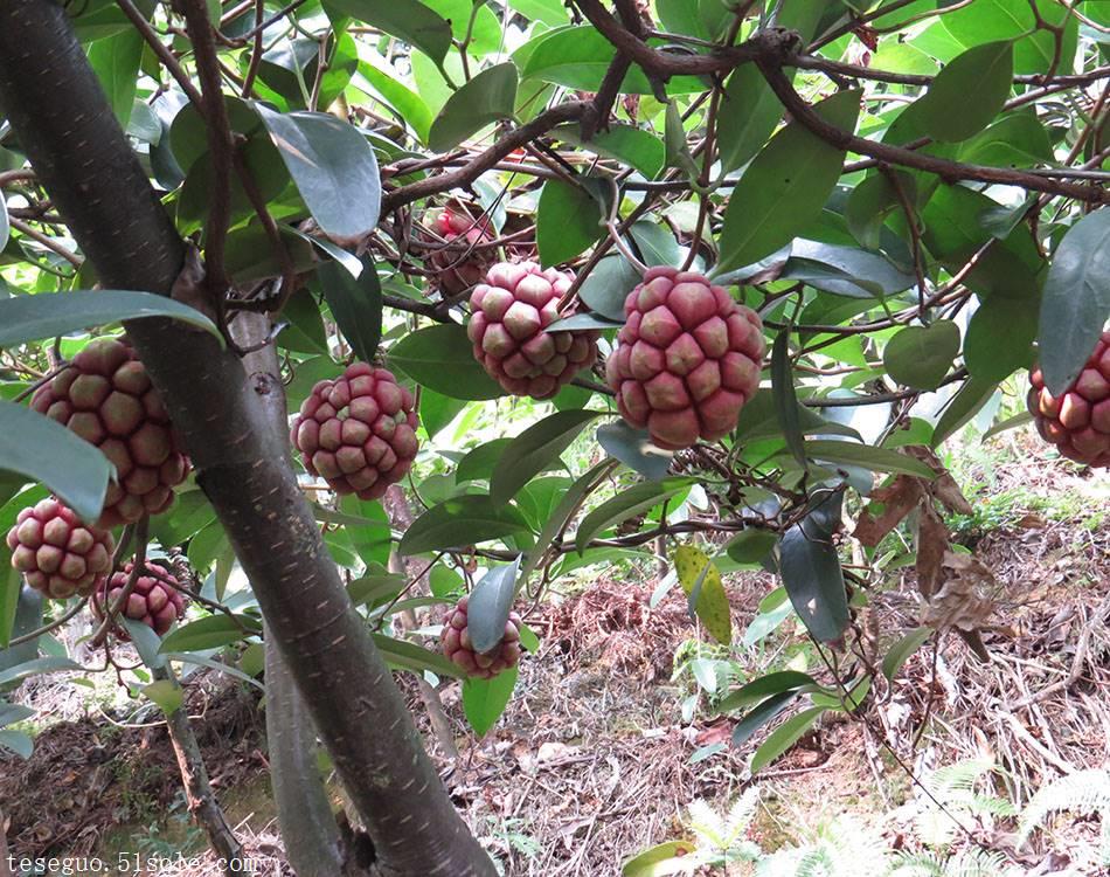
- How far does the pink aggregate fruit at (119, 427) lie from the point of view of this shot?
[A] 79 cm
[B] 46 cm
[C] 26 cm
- A
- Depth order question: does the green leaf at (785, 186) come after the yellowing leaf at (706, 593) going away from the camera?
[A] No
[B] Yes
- A
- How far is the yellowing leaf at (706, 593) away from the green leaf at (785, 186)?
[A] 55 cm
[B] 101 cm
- A
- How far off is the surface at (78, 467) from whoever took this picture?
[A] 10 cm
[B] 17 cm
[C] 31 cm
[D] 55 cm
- D
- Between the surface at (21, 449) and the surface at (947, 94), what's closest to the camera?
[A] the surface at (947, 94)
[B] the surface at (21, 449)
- B
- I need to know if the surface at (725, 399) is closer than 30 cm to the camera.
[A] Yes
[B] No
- B
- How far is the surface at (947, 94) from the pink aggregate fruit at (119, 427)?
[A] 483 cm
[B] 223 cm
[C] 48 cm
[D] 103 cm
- C
